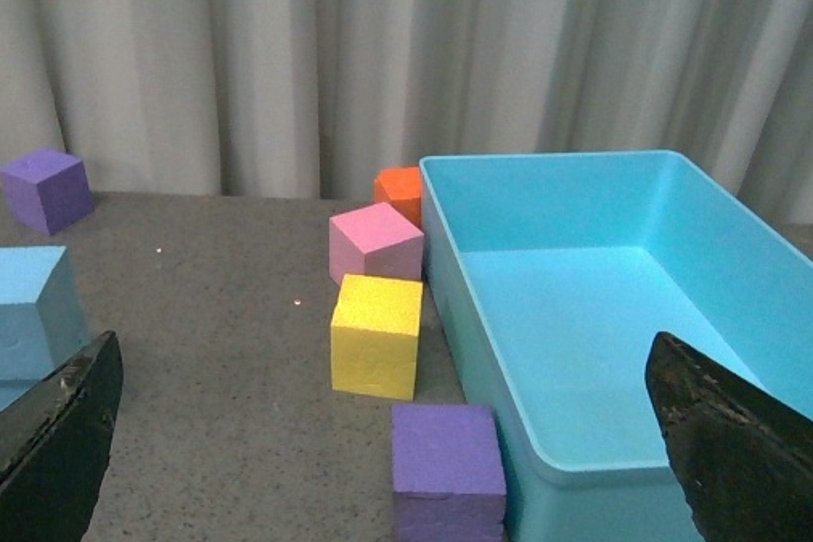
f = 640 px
Can I get the width of the yellow cube at x=376, y=317?
[A] 0.058 metres [B] 0.109 metres
A
how far is the yellow cube at x=376, y=317 from the teal bin at x=563, y=258 in real life
[A] 0.491 metres [B] 0.256 metres [C] 0.939 metres [D] 0.134 metres
B
how big is the yellow cube at x=376, y=317 lengthwise
[A] 0.280 metres [B] 0.511 metres [C] 0.153 metres [D] 0.084 metres
D
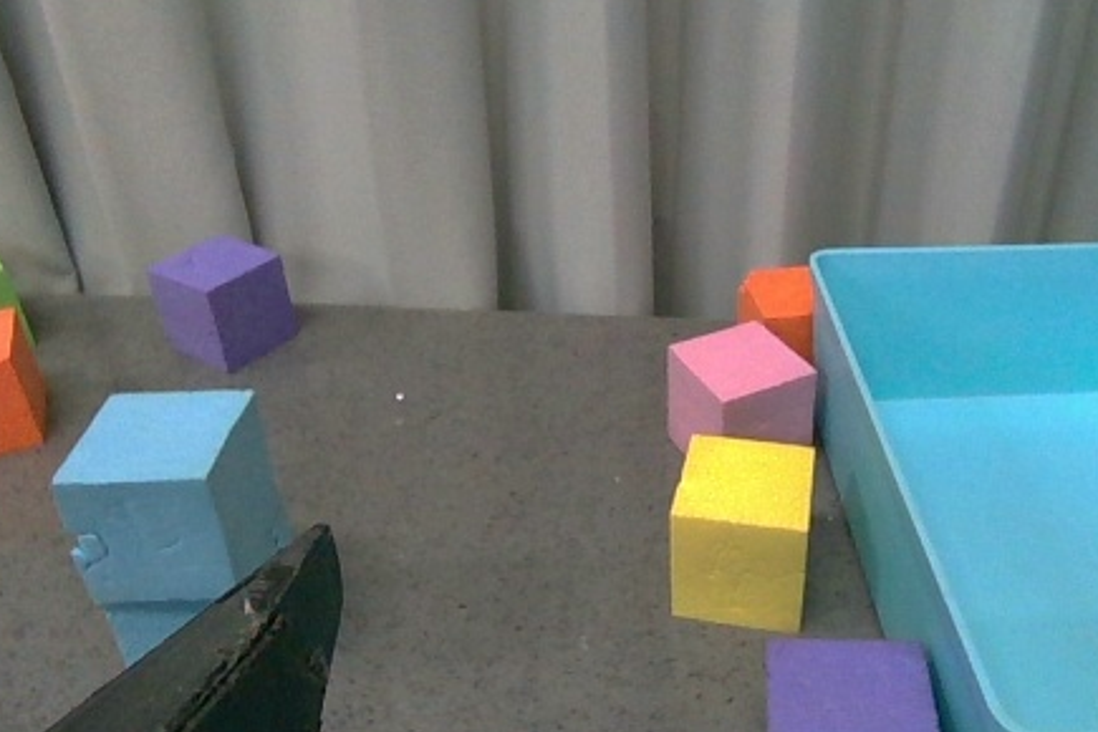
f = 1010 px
how far is the yellow cube at x=740, y=511 from the teal bin at x=1038, y=410 in real life
[A] 0.547 metres [B] 0.124 metres [C] 0.059 metres [D] 0.260 metres
D
